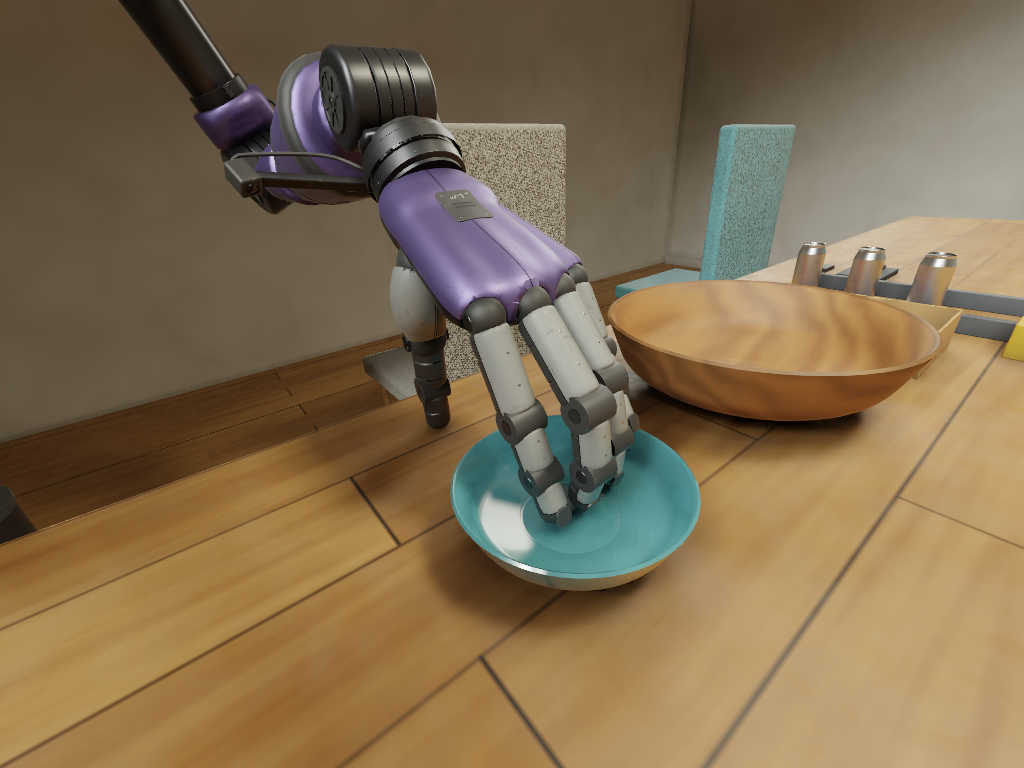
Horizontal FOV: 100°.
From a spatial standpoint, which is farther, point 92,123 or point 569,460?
point 92,123

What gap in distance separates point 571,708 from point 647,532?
126mm

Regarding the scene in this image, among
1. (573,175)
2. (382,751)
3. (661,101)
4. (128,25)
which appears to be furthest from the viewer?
(661,101)

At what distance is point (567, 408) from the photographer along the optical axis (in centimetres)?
29.9

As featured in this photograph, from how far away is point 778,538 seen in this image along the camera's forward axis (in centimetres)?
31.9

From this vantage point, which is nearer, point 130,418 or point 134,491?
point 134,491

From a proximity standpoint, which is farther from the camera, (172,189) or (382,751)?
(172,189)

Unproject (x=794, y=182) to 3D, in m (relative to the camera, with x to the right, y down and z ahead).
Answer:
(2.284, -1.629, 3.507)

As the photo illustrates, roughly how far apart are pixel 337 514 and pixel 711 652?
29.1 centimetres

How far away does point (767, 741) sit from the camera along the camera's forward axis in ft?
0.688

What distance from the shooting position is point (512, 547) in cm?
30.8

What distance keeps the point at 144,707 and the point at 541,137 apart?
3.610 ft

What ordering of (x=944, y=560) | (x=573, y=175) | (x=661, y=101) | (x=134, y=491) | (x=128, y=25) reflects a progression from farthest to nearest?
(x=661, y=101) > (x=573, y=175) > (x=128, y=25) > (x=134, y=491) > (x=944, y=560)

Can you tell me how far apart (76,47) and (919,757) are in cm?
290.5

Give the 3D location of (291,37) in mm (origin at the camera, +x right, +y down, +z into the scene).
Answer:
(-1088, -1710, 2141)

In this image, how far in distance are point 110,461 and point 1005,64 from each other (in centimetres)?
506.6

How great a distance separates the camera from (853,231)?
330.8 cm

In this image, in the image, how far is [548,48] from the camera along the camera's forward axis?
9.867ft

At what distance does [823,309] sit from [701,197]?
4.189 m

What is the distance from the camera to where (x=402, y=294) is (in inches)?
13.91

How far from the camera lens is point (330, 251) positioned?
8.425 feet

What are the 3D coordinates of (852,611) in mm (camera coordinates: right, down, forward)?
(209, 139, 266)

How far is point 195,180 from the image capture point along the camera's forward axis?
2.093 metres
